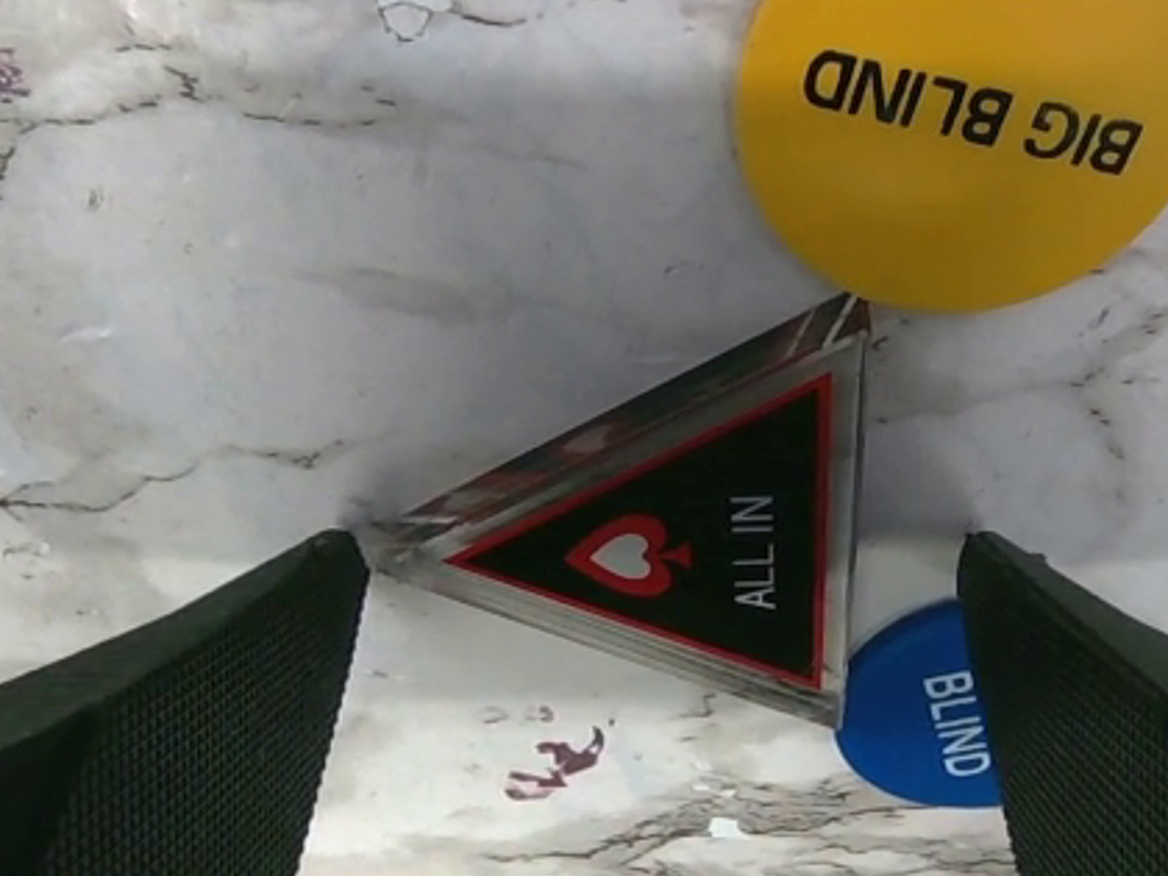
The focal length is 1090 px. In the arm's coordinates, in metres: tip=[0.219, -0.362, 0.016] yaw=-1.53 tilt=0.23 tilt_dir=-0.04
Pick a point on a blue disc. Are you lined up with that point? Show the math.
Blue disc: pixel (910, 735)
Where the gripper would land: (657, 554)
Gap right in the picture ≈ 0.039 m
Gap up in the picture ≈ -0.038 m
Picture right, in the arm's axes = (cos(yaw), sin(yaw)) = (cos(-1.53), sin(-1.53)) = (0.041, -0.999)
Picture up, in the arm's axes = (-sin(yaw), cos(yaw)) = (0.999, 0.041)
Move = gap right * picture right + gap up * picture up = 0.039 * (0.041, -0.999) + (-0.038) * (0.999, 0.041) = (-0.036, -0.041) m
Goal = tip + move = (0.219, -0.362) + (-0.036, -0.041) = (0.183, -0.403) m
Length of the move = sqrt((-0.036)^2 + (-0.041)^2) = 0.055 m
Lined up (within 0.02 m)? 0.055 >= 0.02, so no
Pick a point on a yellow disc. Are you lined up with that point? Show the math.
Yellow disc: pixel (980, 90)
Where the gripper would land: (657, 554)
Gap right in the picture ≈ 0.034 m
Gap up in the picture ≈ 0.066 m
Picture right, in the arm's axes = (cos(yaw), sin(yaw)) = (cos(-1.53), sin(-1.53)) = (0.041, -0.999)
Picture up, in the arm's axes = (-sin(yaw), cos(yaw)) = (0.999, 0.041)
Move = gap right * picture right + gap up * picture up = 0.034 * (0.041, -0.999) + 0.066 * (0.999, 0.041) = (0.067, -0.031) m
Goal = tip + move = (0.219, -0.362) + (0.067, -0.031) = (0.286, -0.393) m
Length of the move = sqrt(0.067^2 + (-0.031)^2) = 0.074 m
Lined up (within 0.02 m)? 0.074 >= 0.02, so no
